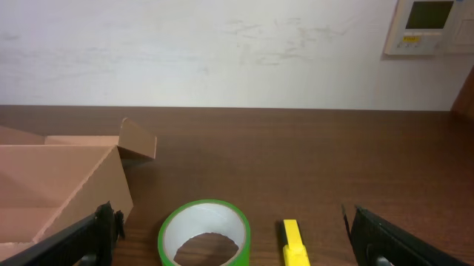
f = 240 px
Question: If you ran np.fliplr on the photo, which side would the box at (63, 176) appear on, left or right?
Answer: right

Question: With pixel columns counted from the left edge, is the box at (63, 176)'s column minus the centre column negative or positive?
Answer: negative

